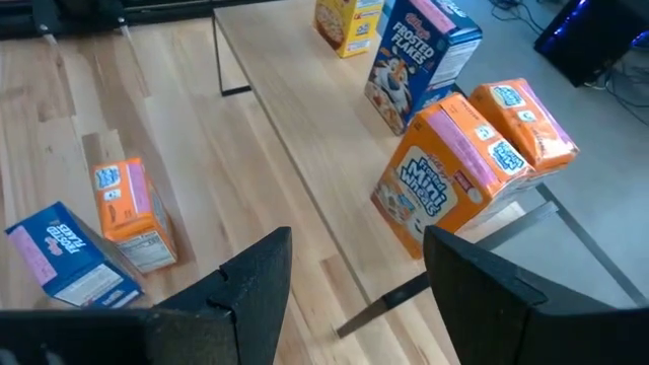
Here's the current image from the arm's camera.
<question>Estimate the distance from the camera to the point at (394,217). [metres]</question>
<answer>0.28 metres</answer>
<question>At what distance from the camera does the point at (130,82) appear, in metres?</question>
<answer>0.51 metres</answer>
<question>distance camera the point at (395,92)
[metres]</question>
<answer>0.33 metres</answer>
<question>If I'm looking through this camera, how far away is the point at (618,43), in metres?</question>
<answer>2.02 metres</answer>
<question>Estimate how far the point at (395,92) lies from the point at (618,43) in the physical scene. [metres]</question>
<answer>2.52 metres</answer>
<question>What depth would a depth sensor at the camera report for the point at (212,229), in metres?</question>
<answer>0.42 metres</answer>
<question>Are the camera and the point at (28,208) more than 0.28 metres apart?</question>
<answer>yes</answer>
